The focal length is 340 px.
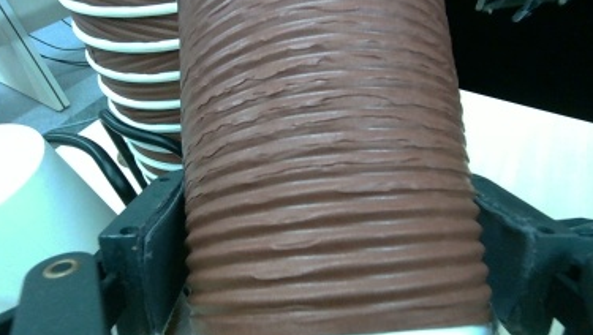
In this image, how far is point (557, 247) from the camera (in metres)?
0.065

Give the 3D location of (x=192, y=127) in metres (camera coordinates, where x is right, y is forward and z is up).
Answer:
(-0.022, 0.072, 0.008)

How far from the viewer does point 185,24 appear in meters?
0.078

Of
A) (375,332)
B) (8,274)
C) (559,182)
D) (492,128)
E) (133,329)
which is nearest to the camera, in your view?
(375,332)

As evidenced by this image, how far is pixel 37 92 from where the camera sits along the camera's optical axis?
142.3 centimetres

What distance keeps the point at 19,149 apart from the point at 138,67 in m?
0.056

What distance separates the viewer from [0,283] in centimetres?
12.7

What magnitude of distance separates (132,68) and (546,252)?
0.511ft

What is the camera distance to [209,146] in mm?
66

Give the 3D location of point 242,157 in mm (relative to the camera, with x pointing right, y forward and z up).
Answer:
(-9, 60, 2)

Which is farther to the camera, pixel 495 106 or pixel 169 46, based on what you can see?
pixel 495 106

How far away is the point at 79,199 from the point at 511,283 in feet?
0.515

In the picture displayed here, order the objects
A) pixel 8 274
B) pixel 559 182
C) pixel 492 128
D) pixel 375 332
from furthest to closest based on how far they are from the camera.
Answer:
pixel 492 128
pixel 559 182
pixel 8 274
pixel 375 332

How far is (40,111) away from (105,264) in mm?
1771

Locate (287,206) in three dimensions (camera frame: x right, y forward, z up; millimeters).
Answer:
(-2, 56, -6)

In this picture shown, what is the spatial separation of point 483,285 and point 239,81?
5.7 cm

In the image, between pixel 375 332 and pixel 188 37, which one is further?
pixel 188 37

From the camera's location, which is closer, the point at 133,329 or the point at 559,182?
the point at 133,329

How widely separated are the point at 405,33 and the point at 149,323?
7.8 centimetres

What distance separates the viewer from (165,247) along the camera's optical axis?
7.4 cm

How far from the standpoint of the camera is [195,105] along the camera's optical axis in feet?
0.232

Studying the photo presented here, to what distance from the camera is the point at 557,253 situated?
0.066 meters

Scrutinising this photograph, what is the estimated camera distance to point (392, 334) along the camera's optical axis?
52 mm
